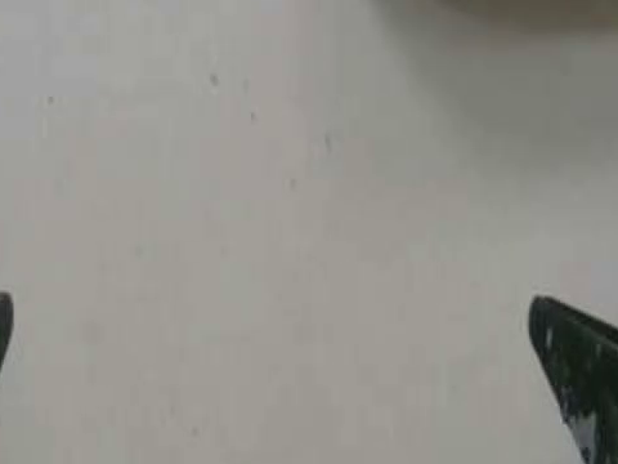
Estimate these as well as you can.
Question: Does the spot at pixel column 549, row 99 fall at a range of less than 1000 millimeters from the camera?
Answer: Yes

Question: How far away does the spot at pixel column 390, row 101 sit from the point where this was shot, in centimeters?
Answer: 45.8 centimeters

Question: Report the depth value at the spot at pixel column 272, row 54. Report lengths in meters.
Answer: 0.437 meters

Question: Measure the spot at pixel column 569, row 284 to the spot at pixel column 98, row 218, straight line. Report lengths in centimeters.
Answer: 36.9 centimeters

